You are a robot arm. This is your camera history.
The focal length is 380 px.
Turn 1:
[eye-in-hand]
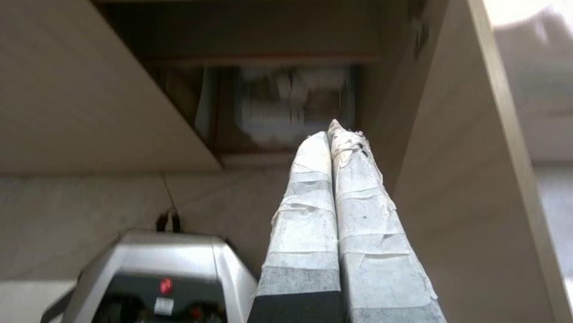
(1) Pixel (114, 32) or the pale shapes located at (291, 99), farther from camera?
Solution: the pale shapes located at (291, 99)
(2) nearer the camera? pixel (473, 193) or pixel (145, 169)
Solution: pixel (473, 193)
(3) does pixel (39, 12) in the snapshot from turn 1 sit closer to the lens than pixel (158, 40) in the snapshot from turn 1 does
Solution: yes
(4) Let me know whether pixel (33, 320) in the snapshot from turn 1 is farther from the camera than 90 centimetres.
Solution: yes
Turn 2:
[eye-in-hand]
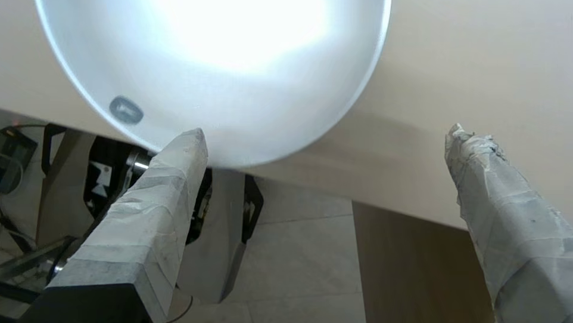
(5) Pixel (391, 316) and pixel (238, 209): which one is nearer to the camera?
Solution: pixel (391, 316)
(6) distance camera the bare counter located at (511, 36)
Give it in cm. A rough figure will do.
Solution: 19 centimetres
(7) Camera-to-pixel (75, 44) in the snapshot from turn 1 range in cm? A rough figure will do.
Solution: 51 centimetres
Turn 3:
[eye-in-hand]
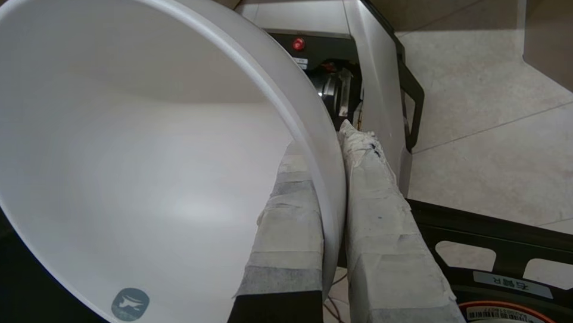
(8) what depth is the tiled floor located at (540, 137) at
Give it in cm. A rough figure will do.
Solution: 105 centimetres
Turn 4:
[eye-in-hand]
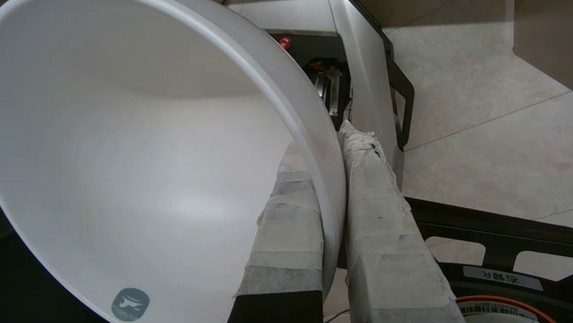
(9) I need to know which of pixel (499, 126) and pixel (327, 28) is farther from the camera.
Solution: pixel (499, 126)
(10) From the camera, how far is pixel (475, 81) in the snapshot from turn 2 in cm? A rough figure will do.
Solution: 20 centimetres
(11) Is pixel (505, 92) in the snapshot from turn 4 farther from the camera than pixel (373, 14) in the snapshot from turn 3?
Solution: yes
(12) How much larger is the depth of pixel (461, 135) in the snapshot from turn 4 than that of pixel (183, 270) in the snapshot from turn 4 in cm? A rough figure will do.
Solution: 94 centimetres
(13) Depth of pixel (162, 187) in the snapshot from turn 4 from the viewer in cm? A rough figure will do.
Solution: 17 centimetres
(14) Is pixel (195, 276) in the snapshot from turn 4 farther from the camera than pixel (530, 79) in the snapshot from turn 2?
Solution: no
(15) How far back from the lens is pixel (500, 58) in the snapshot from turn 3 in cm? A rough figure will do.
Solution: 101 centimetres
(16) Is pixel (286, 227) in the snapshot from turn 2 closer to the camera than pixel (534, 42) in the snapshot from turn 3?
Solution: no
